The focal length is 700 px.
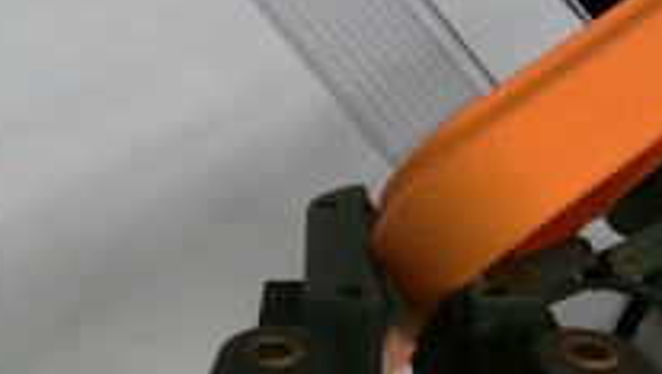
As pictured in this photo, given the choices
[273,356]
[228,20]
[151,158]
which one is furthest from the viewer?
[228,20]

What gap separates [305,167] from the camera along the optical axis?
1.014 feet

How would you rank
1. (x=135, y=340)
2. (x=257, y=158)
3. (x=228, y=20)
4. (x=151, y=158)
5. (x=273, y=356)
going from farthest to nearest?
(x=228, y=20)
(x=257, y=158)
(x=151, y=158)
(x=135, y=340)
(x=273, y=356)

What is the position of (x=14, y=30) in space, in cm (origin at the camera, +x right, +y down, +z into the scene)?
(-11.9, -5.8, 27.0)

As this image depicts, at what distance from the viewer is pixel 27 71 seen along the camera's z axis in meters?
0.265

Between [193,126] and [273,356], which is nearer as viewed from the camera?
[273,356]

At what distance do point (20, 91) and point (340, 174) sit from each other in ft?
0.440

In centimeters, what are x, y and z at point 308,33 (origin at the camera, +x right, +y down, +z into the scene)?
(-1.1, -7.4, 34.7)

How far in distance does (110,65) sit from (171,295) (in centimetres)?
9.8

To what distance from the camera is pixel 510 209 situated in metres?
0.080

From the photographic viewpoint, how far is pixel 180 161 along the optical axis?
0.279 m

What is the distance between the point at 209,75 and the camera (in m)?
0.306

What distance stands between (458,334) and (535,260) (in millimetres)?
100

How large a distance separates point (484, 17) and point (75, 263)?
11.50 inches

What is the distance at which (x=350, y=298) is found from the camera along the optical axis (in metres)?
0.081

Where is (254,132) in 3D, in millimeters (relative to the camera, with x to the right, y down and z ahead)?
(-33, -23, 304)

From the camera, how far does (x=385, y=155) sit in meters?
0.335

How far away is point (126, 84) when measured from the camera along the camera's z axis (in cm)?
28.4

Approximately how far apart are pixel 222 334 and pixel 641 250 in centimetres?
14.7

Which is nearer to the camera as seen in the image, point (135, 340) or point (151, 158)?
point (135, 340)

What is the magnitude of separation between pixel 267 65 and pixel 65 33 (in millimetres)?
87

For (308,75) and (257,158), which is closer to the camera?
(257,158)

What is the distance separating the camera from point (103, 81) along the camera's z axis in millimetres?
279
